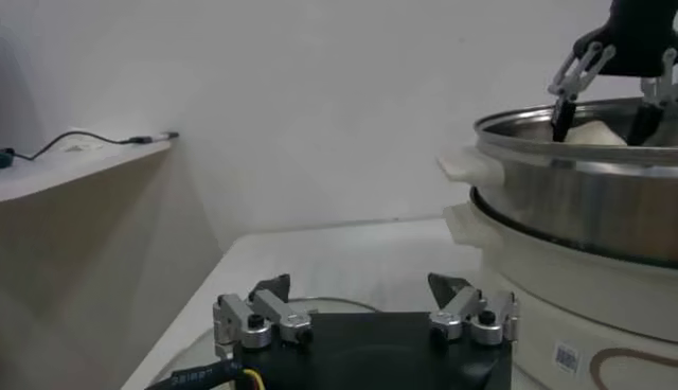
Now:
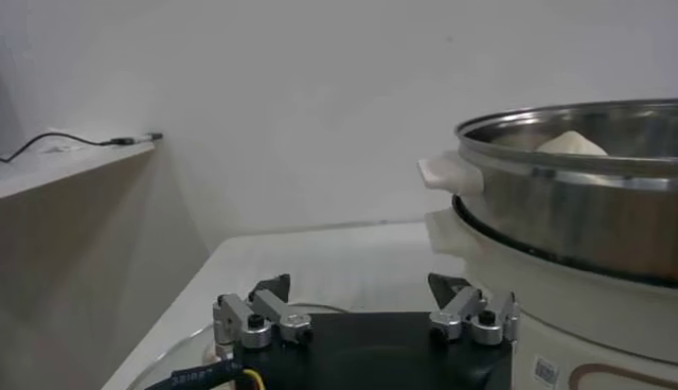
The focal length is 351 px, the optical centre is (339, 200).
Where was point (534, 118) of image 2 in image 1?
[548, 114]
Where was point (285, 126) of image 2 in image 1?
[299, 125]
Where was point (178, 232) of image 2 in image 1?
[193, 230]
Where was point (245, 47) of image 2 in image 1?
[260, 48]
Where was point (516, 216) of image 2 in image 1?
[536, 206]
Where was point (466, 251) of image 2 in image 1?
[487, 242]
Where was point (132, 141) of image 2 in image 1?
[150, 140]
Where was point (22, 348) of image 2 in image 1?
[40, 344]
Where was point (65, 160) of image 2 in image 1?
[83, 159]
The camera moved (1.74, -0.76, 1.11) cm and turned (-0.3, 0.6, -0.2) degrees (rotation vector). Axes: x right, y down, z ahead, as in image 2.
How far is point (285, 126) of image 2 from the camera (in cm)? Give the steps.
Same point in image 1: (299, 125)
Lens distortion: small
Without the rotation = (299, 125) rotated by (0.3, -0.6, 0.2) degrees = (295, 123)
Parallax in x = 295 - 285 = 10 px
Pixels from centre = 295 - 339 = -44 px
Depth = (focal length * move right - pixels from centre * move ahead) / parallax = (351 * 1.74 - (-44) * 1.11) / 10 = (610.74 - (-48.84)) / 10 = 659.58 / 10 = 66.0 cm
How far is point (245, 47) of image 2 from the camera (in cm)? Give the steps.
Same point in image 1: (260, 48)
Lens distortion: small
Without the rotation = (260, 48) rotated by (0.3, -0.6, 0.2) degrees = (256, 45)
Parallax in x = 256 - 245 = 11 px
Pixels from centre = 256 - 339 = -83 px
Depth = (focal length * move right - pixels from centre * move ahead) / parallax = (351 * 1.74 - (-83) * 1.11) / 11 = (610.74 - (-92.13)) / 11 = 702.87 / 11 = 63.9 cm
